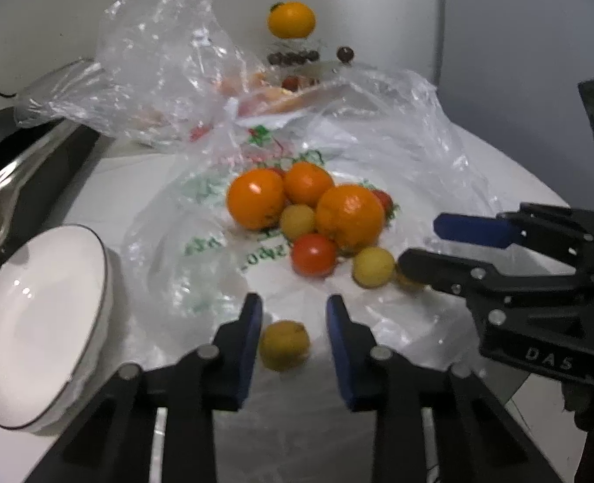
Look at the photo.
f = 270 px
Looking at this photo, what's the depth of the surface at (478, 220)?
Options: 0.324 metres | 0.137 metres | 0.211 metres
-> 0.137 metres
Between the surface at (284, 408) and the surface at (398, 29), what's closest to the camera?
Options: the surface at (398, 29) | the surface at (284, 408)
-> the surface at (284, 408)
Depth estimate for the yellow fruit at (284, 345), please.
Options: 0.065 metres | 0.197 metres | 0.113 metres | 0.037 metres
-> 0.113 metres
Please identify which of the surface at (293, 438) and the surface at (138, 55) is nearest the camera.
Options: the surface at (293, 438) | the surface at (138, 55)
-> the surface at (293, 438)
